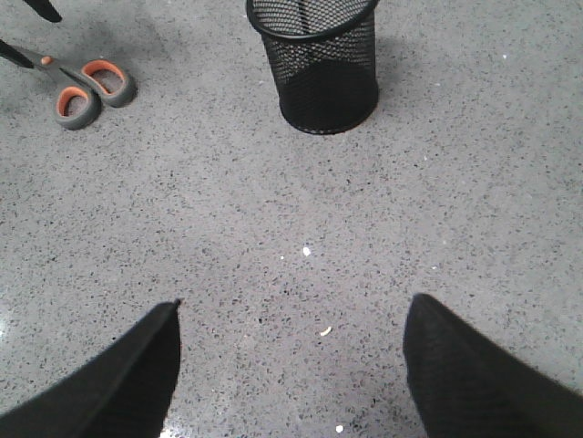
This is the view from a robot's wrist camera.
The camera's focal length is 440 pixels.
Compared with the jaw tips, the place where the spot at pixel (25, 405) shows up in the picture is lower.
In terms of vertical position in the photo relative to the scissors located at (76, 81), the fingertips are further down.
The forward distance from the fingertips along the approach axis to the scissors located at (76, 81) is 36 cm.
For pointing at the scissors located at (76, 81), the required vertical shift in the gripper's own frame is up.
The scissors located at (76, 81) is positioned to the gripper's left.
